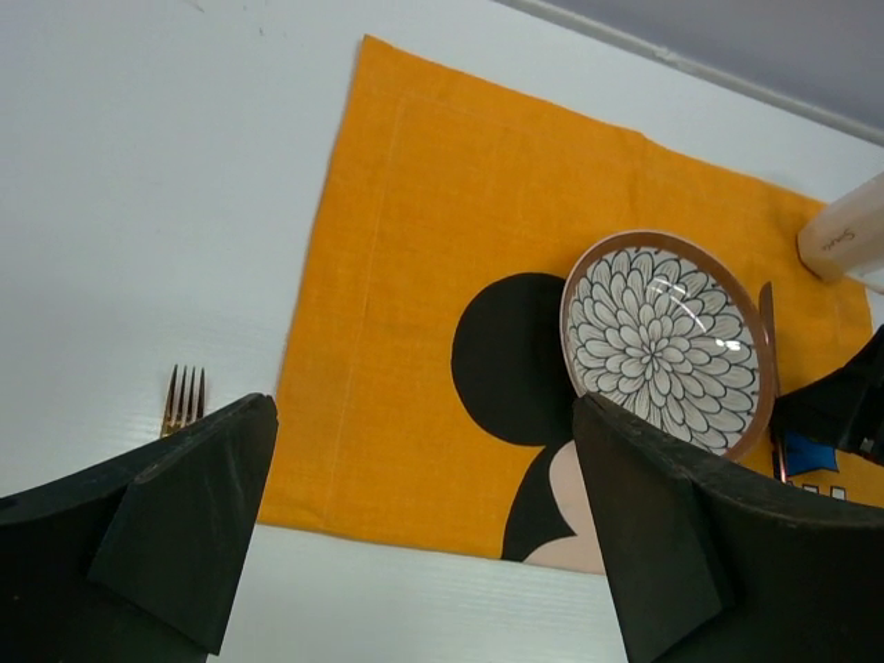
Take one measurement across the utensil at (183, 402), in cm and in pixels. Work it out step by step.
Actual span ~ 2.4 cm
Opposite edges: (166, 399), (204, 406)
Span in pixels = sqrt((204 - 166)**2 + (406 - 399)**2) = 39 px
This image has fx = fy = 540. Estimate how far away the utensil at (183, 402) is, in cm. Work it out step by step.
Distance from the camera = focal length * actual span / span in pixels = 540 * 2.4 / 39 = 33.2 cm
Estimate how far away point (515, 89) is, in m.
0.520
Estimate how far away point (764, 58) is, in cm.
61.7
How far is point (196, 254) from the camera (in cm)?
37.9
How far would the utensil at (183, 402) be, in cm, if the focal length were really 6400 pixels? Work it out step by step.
Distance from the camera = focal length * actual span / span in pixels = 6400 * 2.4 / 39 = 393.8 cm
